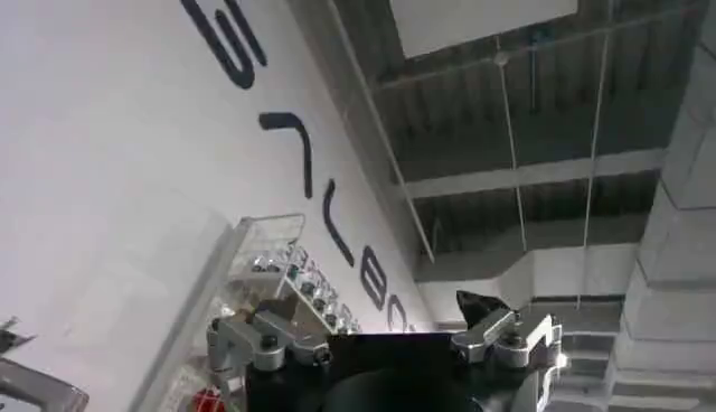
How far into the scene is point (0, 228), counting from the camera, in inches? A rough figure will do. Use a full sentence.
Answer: Seen from the camera, point (0, 228) lies at a depth of 15 inches.
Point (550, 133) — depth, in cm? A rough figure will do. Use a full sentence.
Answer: Point (550, 133) lies at roughly 136 centimetres from the camera.
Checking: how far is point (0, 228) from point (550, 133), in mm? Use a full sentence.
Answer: The vector from point (0, 228) to point (550, 133) has a length of 1506 millimetres.
